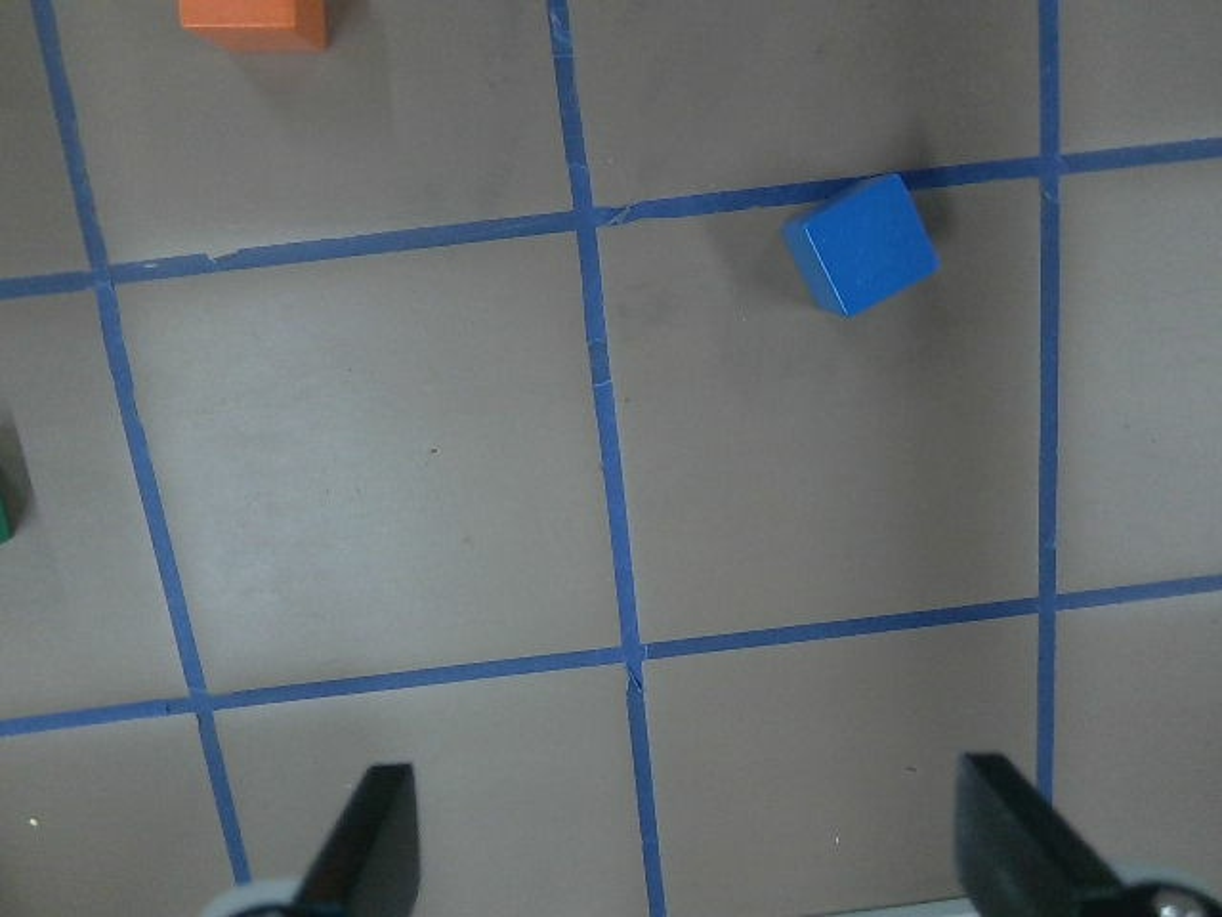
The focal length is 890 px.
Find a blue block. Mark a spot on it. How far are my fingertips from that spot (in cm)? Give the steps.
Where the fingertips would meet: pixel (680, 780), depth ≈ 16.0 cm
Blue block: pixel (863, 247), depth ≈ 40.4 cm
Ahead = object depth − fingertip depth = 40.4 − 16.0 = 24.4 cm
Right of the fingertips ≈ 10.2 cm
Down from the fingertips ≈ -15.5 cm
Total distance = √(ahead² + right² + down²) = √(24.4² + 10.2² + (-15.5)²) = 30.7 cm
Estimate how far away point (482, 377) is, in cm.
46.4
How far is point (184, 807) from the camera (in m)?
0.515
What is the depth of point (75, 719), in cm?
49.9
